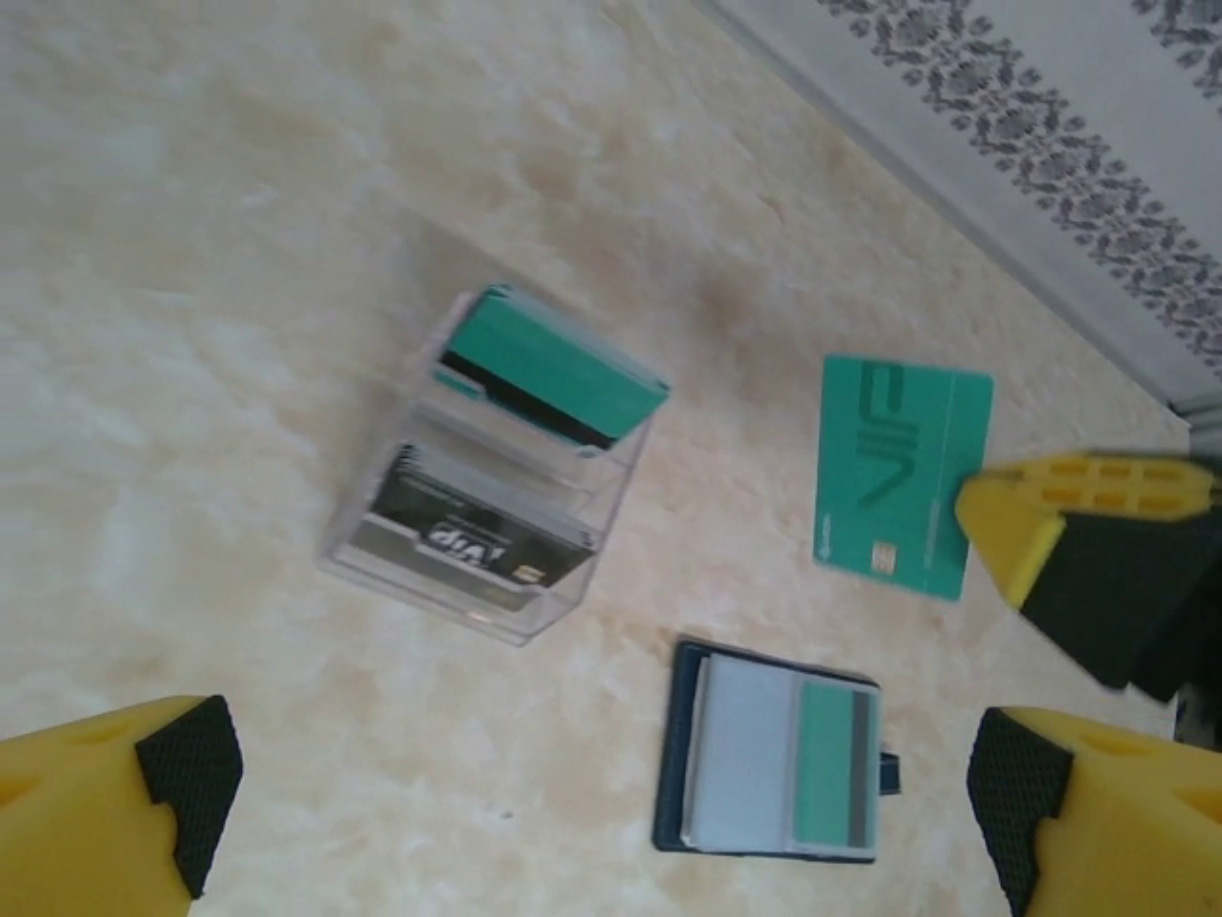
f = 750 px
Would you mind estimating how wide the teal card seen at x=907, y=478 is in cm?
4.7

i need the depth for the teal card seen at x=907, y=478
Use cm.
25.2

